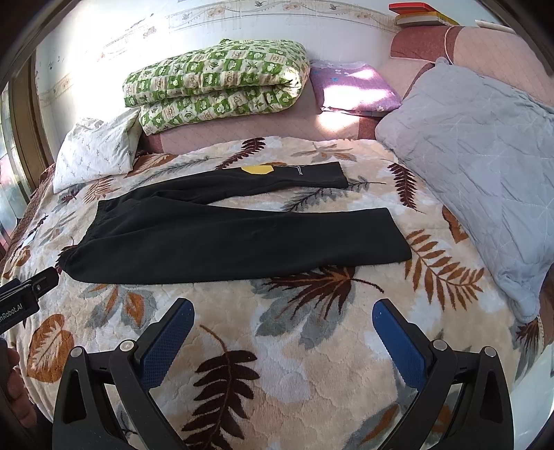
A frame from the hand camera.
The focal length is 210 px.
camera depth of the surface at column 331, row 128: 22 inches
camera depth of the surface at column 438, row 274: 9 inches
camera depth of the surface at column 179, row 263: 10 inches
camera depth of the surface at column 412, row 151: 16 inches
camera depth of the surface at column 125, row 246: 10 inches
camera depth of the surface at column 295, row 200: 14 inches
